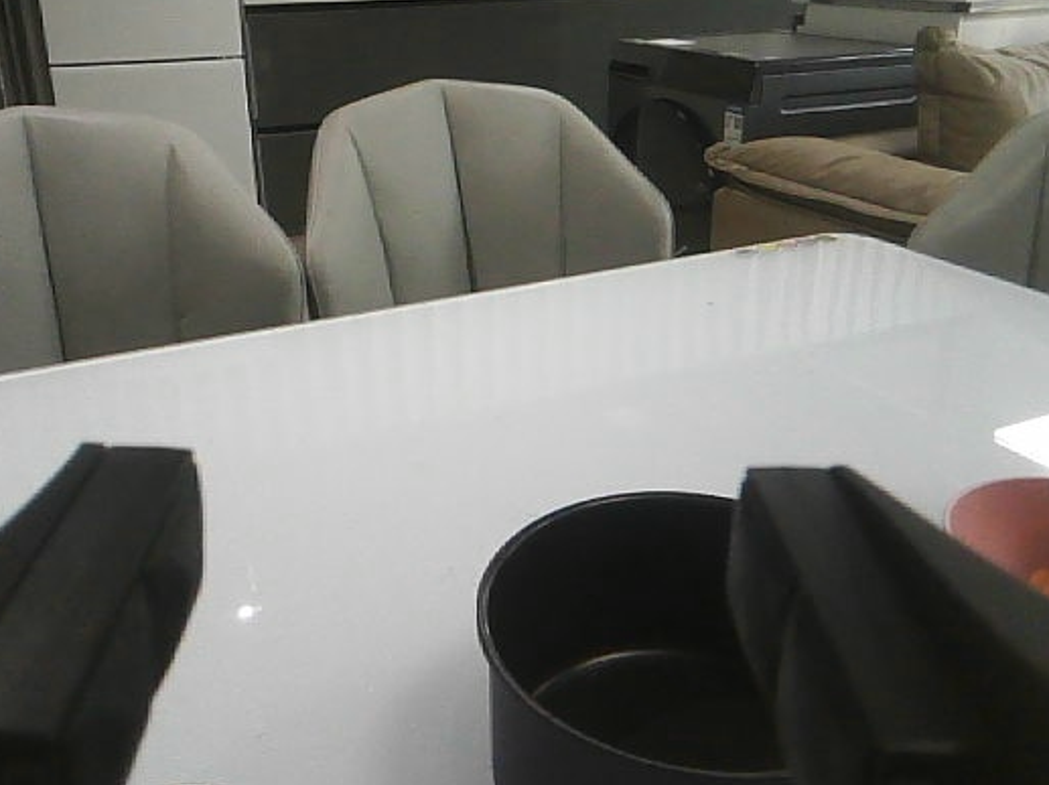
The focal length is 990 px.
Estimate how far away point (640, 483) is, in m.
0.65
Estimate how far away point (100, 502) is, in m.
0.10
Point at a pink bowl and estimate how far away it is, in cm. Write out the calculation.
Location: (1029, 522)
Edges: (1033, 479), (1033, 571)
Span in pixels = 571 - 479 = 92 px
Physical span ~ 4.8 cm
Distance = focal length * physical span / span in pixels = 990 * 4.8 / 92 = 51.7 cm
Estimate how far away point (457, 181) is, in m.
1.30
